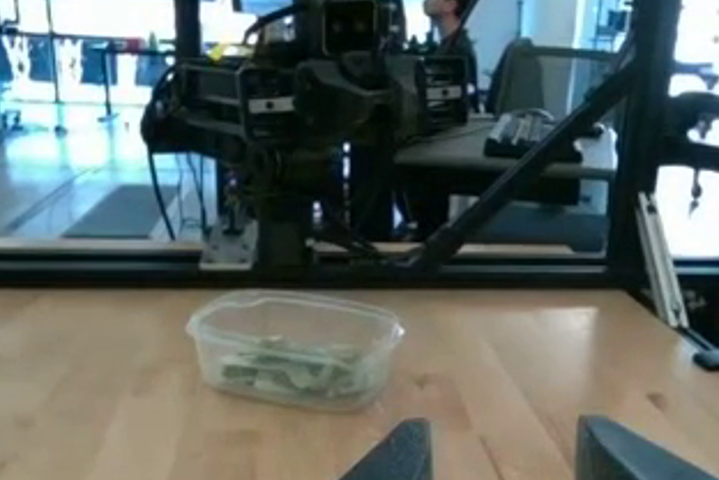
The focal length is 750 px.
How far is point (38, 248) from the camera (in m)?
0.775
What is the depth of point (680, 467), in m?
0.086
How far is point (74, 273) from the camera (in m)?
0.709
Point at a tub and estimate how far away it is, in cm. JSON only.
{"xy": [296, 349], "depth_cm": 50.6}
